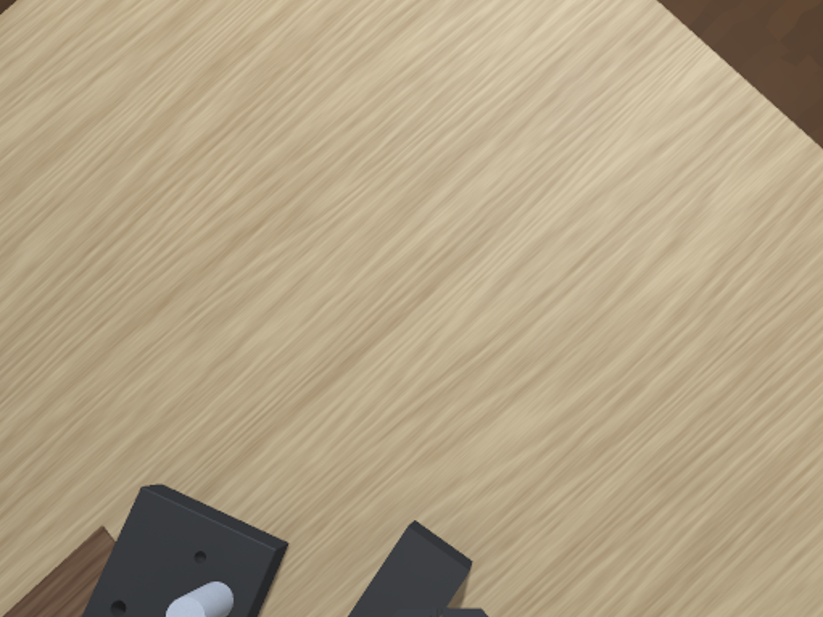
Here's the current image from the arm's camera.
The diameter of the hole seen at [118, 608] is 0.3 in.
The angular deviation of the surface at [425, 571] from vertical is 90 degrees.
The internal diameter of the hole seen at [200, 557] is 0.2 in.
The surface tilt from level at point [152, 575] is 0 degrees.
